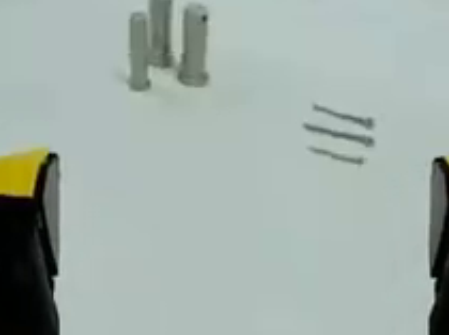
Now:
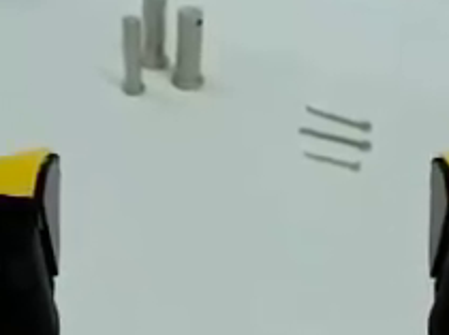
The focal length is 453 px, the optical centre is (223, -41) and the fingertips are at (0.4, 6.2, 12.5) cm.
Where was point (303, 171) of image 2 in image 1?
[306, 169]
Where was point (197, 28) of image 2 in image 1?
[202, 25]
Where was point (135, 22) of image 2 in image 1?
[142, 19]
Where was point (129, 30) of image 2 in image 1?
[136, 28]
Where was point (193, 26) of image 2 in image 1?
[198, 23]
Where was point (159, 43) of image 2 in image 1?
[165, 41]
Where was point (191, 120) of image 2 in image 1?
[196, 117]
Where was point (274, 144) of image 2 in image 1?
[277, 143]
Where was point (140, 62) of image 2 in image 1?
[146, 60]
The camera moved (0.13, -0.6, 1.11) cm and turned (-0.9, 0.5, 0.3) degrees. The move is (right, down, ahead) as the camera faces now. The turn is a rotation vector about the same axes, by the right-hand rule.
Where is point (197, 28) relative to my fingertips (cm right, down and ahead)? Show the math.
In image 1: (202, 25)
Lens distortion: small
With the camera's turn undone = (202, 25) rotated by (0.9, -0.5, -0.3) degrees = (198, 18)
Disparity in y = 18 - 28 = -10 px
Pixels from centre = 18 - (-41) = 59 px
Depth = (focal length × move down - pixels from centre × move ahead) / disparity = (453 × (-0.6) - 59 × 1.11) / (-10) = (-271.8 - 65.49) / (-10) = -337.29 / (-10) = 33.7 cm
Right of the camera ≈ -1.9 cm
Down from the camera ≈ 5.3 cm
From the fingertips = (right, down, depth) - fingertips = (-1.9, 5.3, 33.7) - (0.4, 6.2, 12.5) = (-2.3, -0.9, 21.2) cm
Between the fingers? no
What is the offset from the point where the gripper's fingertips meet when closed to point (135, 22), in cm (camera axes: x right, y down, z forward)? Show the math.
In image 1: (142, 19)
Lens distortion: small
With the camera's turn undone = (142, 19) rotated by (0.9, -0.5, -0.3) degrees = (138, 12)
Disparity in y = 12 - 22 = -10 px
Pixels from centre = 12 - (-41) = 53 px
Depth = (focal length × move down - pixels from centre × move ahead) / disparity = (453 × (-0.6) - 53 × 1.11) / (-10) = (-271.8 - 58.83) / (-10) = -330.63 / (-10) = 33.1 cm
Right of the camera = (x - centre x) × depth / focal length = (135 - 223) × 33.1 / 453 = -6.4 cm
Down from the camera = (y - centre y) × depth / focal length = (22 - (-41)) × 33.1 / 453 = 4.6 cm
From the fingertips = (right, down, depth) - fingertips = (-6.4, 4.6, 33.1) - (0.4, 6.2, 12.5) = (-6.8, -1.6, 20.6) cm
Between the fingers? no
